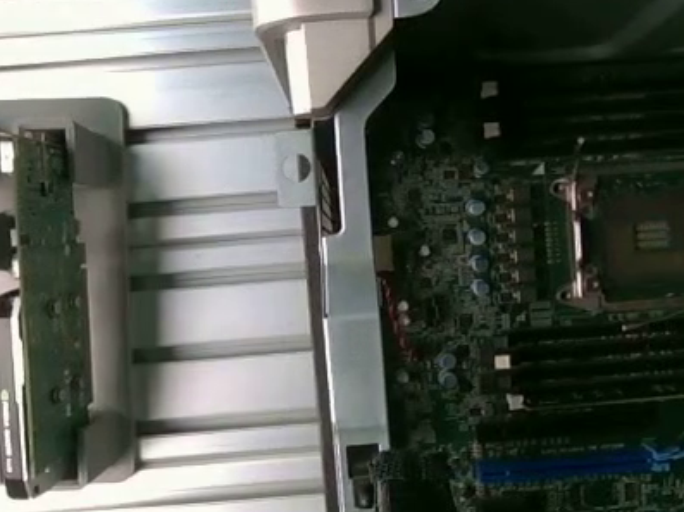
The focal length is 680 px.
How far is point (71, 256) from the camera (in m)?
0.329
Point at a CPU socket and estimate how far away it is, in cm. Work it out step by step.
Pixel: (648, 223)
Edges: (640, 166), (651, 307)
Span in the image = sqrt((651 - 640)**2 + (307 - 166)**2) = 141 px
Actual span ~ 7.4 cm
Depth = focal length * actual span / span in the image = 680 * 7.4 / 141 = 35.7 cm
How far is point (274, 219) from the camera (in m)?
0.369
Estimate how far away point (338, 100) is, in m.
0.212
